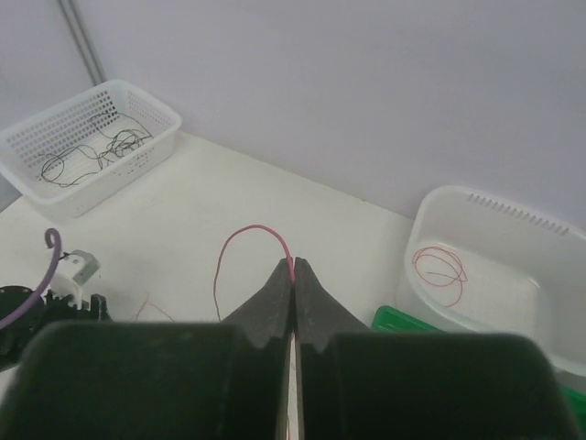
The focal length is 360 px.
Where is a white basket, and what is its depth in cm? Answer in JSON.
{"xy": [76, 126], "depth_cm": 87.2}
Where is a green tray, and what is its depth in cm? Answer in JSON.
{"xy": [389, 320], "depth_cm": 63.4}
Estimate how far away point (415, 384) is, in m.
0.030
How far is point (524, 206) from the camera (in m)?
0.677
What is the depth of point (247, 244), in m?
0.762
